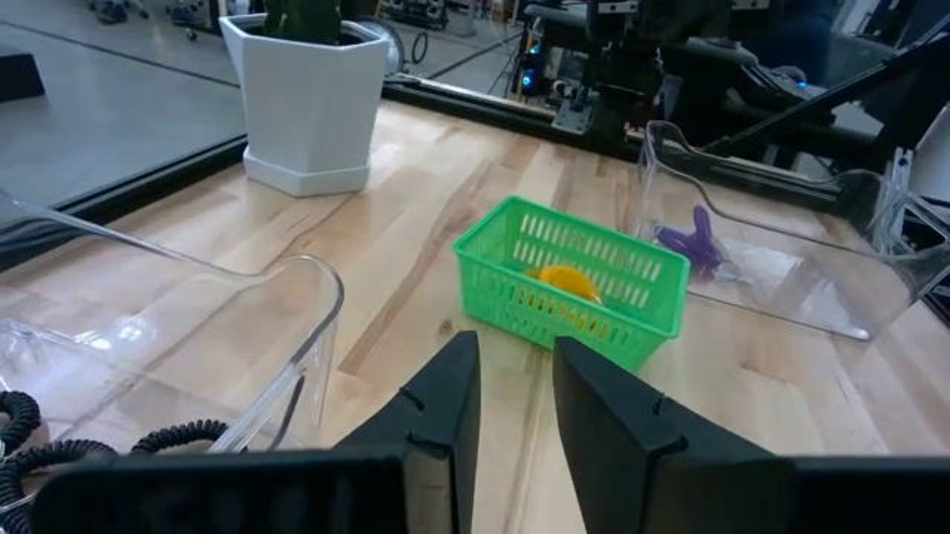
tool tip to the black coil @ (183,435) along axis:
87 millimeters
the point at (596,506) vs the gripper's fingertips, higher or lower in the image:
Lower
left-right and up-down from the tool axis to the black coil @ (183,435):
Left by 149 millimeters and down by 92 millimeters
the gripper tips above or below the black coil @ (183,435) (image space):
Above
